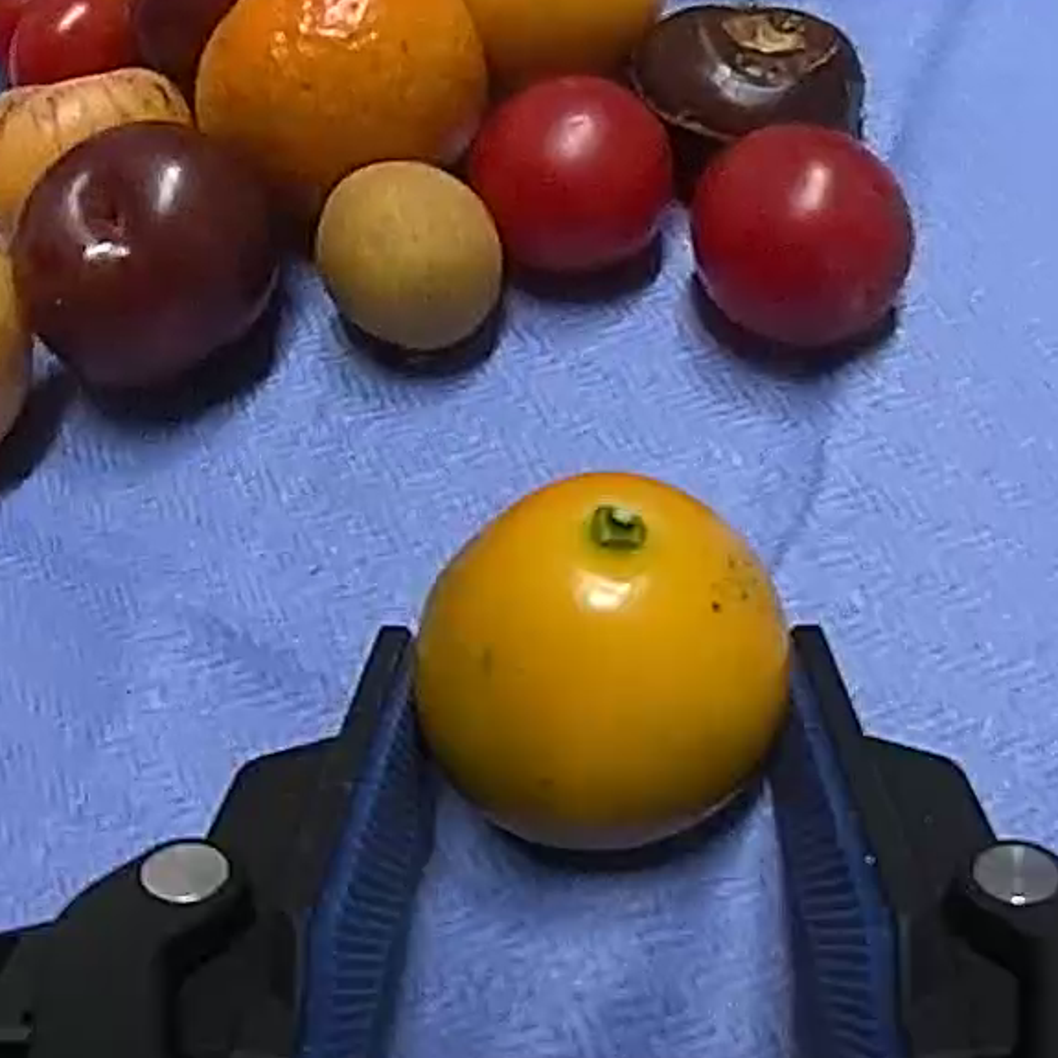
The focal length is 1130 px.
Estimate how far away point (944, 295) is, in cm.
16.8
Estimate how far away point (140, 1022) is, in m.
0.059
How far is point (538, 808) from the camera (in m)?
0.099
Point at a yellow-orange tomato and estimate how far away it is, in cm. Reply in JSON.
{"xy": [604, 683], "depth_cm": 9.4}
